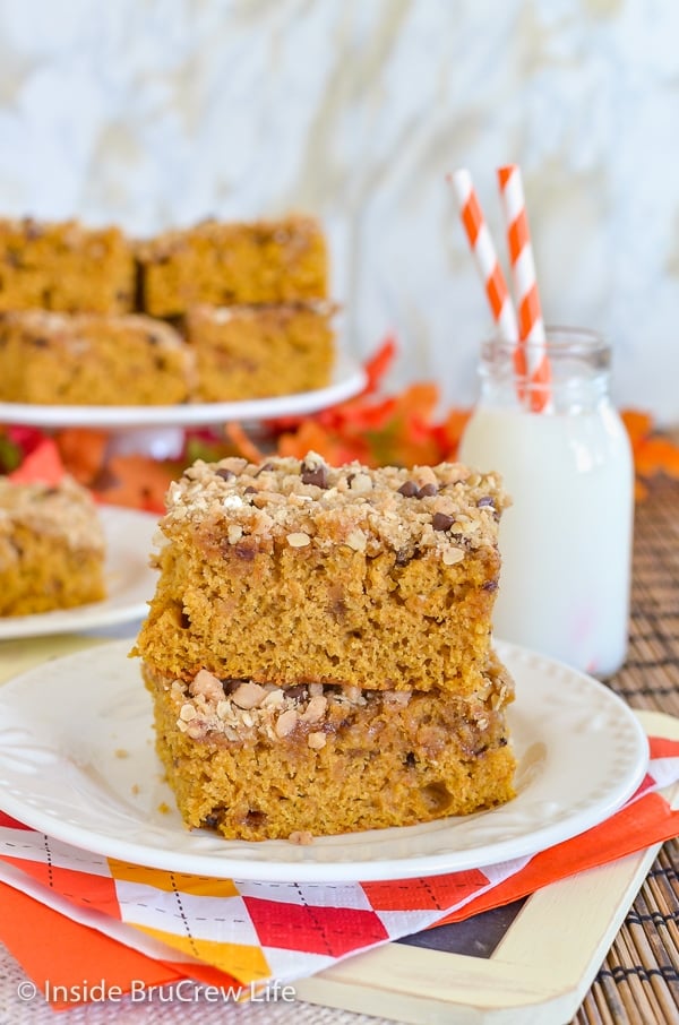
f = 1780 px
Estimate how far from the lens the orange striped straw @ <525, 293> is.
A: 1240 millimetres B: 624 millimetres
B
If I'm looking through this camera, how far away is the glass milk bottle @ <558, 501>?
A: 887 millimetres B: 1250 millimetres C: 448 millimetres D: 630 millimetres
D
Determine whether point <61, 595> is positioned at a distance of less than 2000 millimetres from the camera.
A: No B: Yes
B
Is the separation between point <288, 623> and the camera under 200 millimetres?
A: Yes B: No
B
The glass milk bottle @ <558, 501> from the orange striped straw @ <525, 293>, distance?
A: 74 millimetres B: 109 millimetres
A
Verify: point <538, 419> has smaller depth from the camera than point <138, 390>.
A: No B: Yes
B
